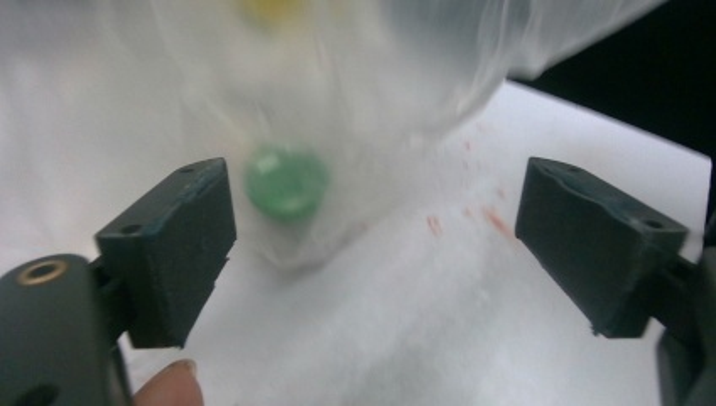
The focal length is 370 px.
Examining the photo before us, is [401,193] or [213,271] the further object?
[401,193]

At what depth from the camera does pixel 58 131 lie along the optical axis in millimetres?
262

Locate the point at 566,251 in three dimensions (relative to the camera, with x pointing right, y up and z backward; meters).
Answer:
(0.050, -0.011, -0.087)

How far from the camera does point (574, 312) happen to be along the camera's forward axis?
20.1cm

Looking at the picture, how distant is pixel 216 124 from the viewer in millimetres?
278

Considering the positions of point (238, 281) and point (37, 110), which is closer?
point (238, 281)

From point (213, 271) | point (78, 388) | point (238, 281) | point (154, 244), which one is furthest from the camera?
point (238, 281)

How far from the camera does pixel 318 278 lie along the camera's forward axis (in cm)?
19.8

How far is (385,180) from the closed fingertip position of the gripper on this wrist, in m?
0.15

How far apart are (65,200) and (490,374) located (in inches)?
10.08

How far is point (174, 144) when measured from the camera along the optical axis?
0.26 meters

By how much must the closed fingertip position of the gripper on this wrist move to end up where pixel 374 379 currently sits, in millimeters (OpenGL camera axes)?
(2, -84, -57)

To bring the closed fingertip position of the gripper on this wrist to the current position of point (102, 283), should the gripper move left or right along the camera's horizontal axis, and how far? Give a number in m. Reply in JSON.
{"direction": "left", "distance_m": 0.053}

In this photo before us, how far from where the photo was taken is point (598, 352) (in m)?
0.18

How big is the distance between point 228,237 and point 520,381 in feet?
0.50

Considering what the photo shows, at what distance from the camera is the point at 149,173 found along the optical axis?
24.0 centimetres

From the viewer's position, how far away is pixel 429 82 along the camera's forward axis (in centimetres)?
37.3

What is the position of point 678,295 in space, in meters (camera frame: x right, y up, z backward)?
(0.057, -0.016, -0.065)

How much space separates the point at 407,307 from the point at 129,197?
0.18 meters

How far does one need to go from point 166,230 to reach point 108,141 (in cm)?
24.2

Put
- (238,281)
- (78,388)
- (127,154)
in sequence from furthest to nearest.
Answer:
(127,154)
(238,281)
(78,388)

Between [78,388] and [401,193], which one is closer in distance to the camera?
[78,388]

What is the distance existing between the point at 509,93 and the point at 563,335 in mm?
268

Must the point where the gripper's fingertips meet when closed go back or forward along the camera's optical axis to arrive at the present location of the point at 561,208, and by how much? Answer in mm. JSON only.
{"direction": "back", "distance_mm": 19}

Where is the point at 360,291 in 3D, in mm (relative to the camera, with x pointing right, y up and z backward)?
(1, -47, -195)

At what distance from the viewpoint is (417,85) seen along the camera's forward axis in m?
0.36

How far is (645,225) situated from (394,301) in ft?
0.45
